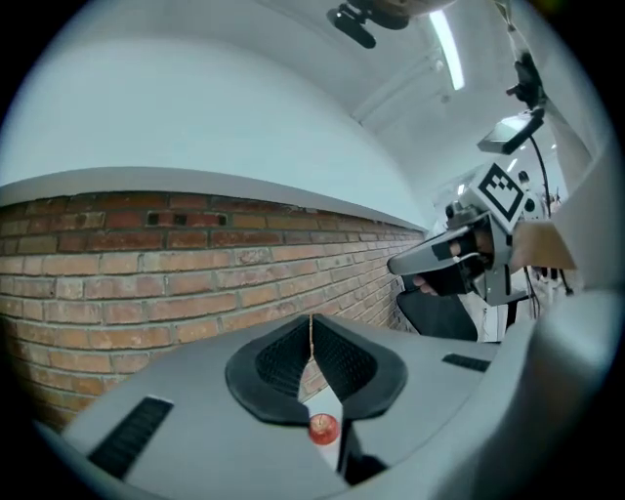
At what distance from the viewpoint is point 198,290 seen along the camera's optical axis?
284 mm

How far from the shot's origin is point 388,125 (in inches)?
54.98

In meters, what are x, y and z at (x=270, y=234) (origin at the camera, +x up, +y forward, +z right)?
(0.042, 0.446, -0.128)

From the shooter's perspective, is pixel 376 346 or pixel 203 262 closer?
pixel 376 346

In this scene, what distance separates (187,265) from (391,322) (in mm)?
982

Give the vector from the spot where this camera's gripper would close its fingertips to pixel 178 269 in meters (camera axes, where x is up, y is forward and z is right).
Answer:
(0.006, 0.156, -0.313)

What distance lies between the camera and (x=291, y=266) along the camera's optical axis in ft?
1.521

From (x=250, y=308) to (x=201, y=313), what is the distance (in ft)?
0.392

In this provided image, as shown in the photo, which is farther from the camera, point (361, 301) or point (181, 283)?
point (361, 301)

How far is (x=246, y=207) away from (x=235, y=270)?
0.193m

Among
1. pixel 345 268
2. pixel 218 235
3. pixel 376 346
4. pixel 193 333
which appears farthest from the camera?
pixel 345 268

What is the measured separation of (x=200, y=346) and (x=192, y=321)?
303 millimetres

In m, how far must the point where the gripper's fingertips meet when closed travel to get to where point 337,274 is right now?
0.485

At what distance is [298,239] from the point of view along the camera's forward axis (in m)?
0.508

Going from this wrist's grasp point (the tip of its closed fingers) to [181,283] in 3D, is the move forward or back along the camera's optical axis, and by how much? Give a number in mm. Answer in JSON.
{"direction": "forward", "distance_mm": 153}

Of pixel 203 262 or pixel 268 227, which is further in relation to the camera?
pixel 268 227

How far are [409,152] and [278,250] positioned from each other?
242.7 cm

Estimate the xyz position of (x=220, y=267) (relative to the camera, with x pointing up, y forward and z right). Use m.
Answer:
(-0.047, 0.331, -0.229)

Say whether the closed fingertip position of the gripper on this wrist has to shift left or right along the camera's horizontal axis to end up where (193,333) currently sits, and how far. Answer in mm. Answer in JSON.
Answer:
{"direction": "left", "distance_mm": 270}

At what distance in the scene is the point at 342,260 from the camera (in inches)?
24.66

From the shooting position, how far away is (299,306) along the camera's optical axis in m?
0.440

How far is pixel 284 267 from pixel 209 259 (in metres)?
0.213

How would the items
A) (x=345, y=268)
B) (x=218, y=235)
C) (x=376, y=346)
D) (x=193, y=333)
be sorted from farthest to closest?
(x=345, y=268) → (x=218, y=235) → (x=193, y=333) → (x=376, y=346)

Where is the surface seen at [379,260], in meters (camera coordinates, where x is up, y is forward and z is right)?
(-0.072, 0.845, 0.406)

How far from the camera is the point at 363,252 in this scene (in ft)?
2.471

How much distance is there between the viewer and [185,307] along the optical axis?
254 millimetres

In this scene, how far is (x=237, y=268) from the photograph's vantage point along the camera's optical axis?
358 millimetres
